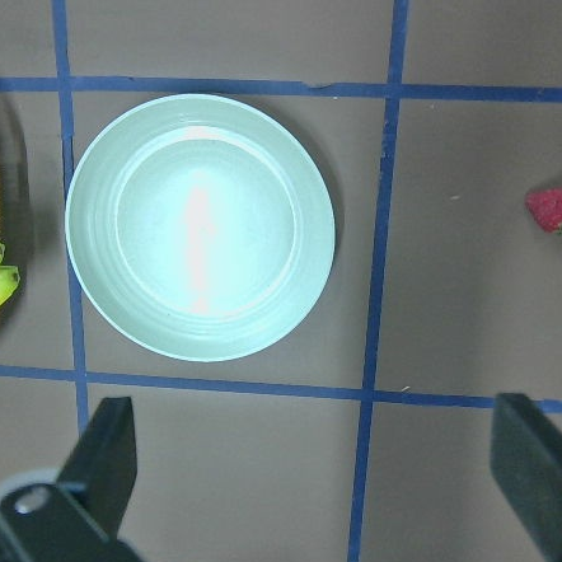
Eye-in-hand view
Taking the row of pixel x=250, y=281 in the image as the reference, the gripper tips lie below it.
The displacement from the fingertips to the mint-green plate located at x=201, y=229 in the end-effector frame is 6.9cm left, 0.4cm up and 29.4cm forward.
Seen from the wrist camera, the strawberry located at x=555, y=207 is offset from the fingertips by 17.6cm right.
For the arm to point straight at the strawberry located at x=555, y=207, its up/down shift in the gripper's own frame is 2.5cm up.
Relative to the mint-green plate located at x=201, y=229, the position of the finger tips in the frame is lower.
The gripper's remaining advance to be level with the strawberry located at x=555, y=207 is 25.9cm.
